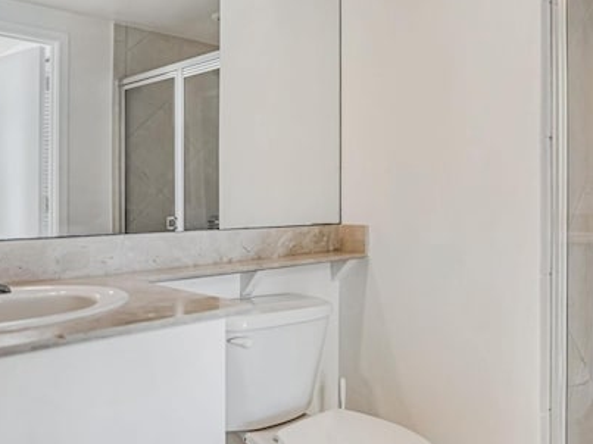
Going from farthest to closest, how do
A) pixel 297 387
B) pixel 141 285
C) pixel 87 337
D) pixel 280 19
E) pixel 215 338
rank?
pixel 280 19 > pixel 297 387 > pixel 141 285 > pixel 215 338 > pixel 87 337

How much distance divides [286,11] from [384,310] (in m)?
1.16

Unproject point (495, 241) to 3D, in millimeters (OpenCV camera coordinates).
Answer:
(605, 58, 1846)

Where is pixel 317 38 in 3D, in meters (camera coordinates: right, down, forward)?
(0.08, -0.70, 2.21)

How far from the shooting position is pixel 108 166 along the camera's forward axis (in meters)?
1.67

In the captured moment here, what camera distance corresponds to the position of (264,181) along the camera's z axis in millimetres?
2104

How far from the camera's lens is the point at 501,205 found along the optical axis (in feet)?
5.99

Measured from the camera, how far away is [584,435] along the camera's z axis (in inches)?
75.8

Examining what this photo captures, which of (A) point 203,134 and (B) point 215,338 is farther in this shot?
(A) point 203,134

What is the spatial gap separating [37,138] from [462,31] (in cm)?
134

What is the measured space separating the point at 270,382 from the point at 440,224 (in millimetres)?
765

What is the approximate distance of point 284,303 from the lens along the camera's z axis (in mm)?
1839

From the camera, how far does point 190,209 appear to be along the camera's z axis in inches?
73.9

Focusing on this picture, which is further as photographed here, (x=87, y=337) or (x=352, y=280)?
(x=352, y=280)

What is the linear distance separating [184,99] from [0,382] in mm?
1199

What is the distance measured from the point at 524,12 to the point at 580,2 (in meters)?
0.20

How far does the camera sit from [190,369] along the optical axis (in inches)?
43.9

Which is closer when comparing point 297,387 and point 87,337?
point 87,337

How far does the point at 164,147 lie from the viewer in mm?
1827

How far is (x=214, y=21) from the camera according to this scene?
6.40ft

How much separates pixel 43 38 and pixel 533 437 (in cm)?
180

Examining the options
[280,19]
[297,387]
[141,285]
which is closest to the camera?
[141,285]

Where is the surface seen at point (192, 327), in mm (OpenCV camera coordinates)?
(-199, 199, 1107)
